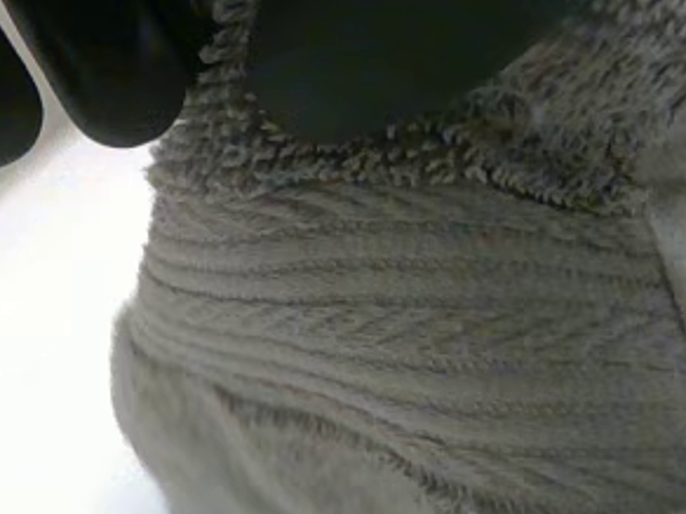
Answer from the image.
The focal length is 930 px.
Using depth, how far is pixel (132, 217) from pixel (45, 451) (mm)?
Approx. 170 millimetres

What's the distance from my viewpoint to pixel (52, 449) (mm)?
Approx. 356 millimetres

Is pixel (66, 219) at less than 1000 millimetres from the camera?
Yep

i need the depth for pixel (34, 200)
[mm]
Approx. 606 millimetres

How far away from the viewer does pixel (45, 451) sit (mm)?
Approx. 357 millimetres

